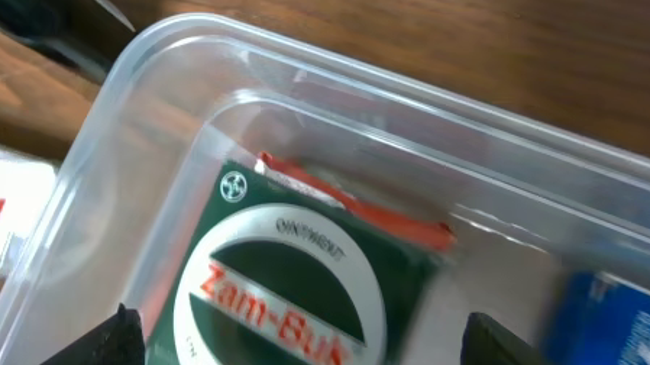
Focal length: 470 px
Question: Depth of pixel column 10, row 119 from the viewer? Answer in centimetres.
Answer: 22.0 centimetres

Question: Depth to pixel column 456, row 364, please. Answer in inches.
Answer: 6.7 inches

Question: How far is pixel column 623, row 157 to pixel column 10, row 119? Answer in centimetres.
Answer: 24.7 centimetres

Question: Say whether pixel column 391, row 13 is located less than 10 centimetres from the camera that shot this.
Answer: No

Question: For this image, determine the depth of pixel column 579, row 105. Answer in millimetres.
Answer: 179 millimetres

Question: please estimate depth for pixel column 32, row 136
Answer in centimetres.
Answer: 21.6 centimetres

